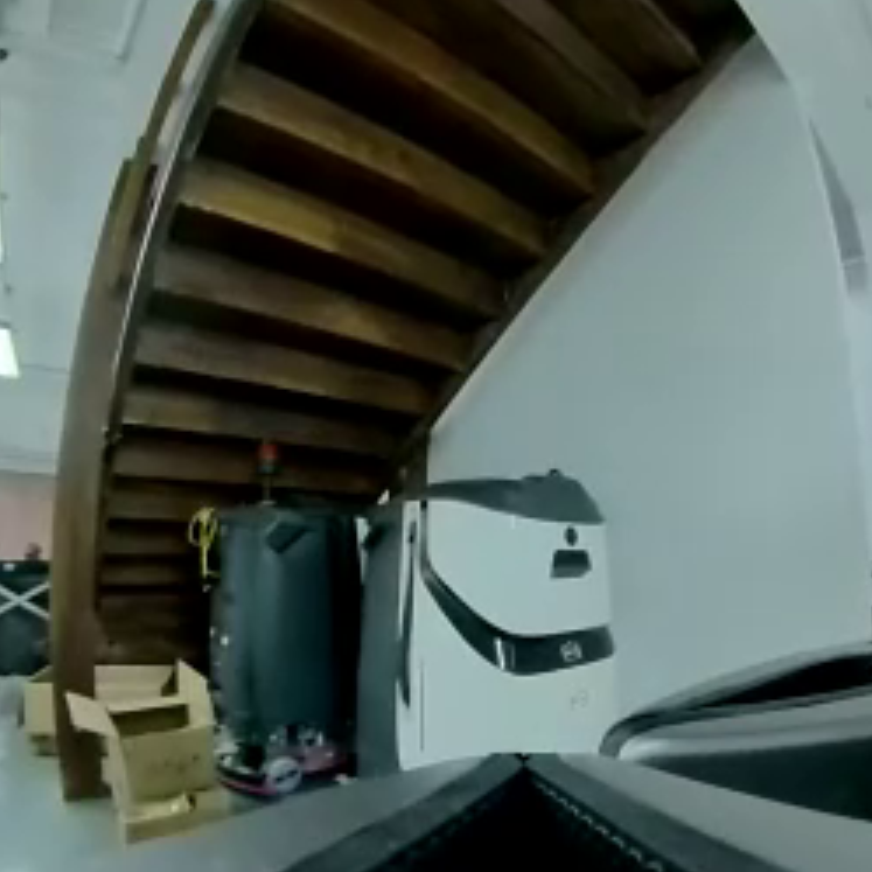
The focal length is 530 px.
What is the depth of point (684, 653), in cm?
143.4
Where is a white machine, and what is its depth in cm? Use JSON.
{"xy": [488, 646], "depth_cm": 124.1}
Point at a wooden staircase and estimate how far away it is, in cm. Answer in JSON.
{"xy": [481, 19], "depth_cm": 108.9}
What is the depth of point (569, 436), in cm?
178.1
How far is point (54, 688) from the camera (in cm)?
132.1
